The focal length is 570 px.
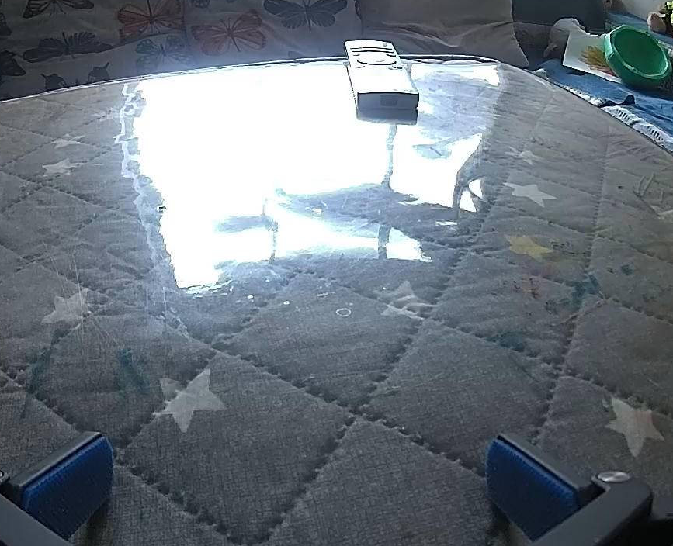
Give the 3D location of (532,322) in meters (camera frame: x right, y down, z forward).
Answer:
(0.074, 0.018, 0.208)

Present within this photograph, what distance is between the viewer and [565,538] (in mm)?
68

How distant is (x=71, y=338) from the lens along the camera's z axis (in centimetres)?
18.9

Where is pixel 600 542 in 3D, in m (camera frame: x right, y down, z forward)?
(0.037, 0.036, 0.067)

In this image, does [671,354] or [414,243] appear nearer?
[671,354]

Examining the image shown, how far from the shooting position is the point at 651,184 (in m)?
0.327

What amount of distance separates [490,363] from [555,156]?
0.211 meters

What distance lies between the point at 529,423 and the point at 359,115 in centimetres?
26.9

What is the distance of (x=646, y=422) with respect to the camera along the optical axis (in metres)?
0.167

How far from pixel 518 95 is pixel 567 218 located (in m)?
0.218

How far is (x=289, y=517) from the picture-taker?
13.8 centimetres

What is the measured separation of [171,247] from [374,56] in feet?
1.011

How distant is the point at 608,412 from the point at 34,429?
0.597 feet

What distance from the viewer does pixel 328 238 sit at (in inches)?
9.88

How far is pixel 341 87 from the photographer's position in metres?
0.446

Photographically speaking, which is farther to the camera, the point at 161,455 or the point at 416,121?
the point at 416,121

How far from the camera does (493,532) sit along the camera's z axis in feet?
0.444

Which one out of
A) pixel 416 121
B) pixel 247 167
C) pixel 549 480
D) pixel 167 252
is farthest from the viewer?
pixel 416 121

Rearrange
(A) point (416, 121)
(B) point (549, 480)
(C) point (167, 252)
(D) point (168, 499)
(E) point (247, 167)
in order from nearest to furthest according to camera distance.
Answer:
(B) point (549, 480), (D) point (168, 499), (C) point (167, 252), (E) point (247, 167), (A) point (416, 121)

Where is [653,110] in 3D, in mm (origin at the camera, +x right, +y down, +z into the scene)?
(949, -491, 1495)

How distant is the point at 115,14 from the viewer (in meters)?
1.463

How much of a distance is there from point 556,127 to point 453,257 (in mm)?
220

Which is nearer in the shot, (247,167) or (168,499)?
(168,499)
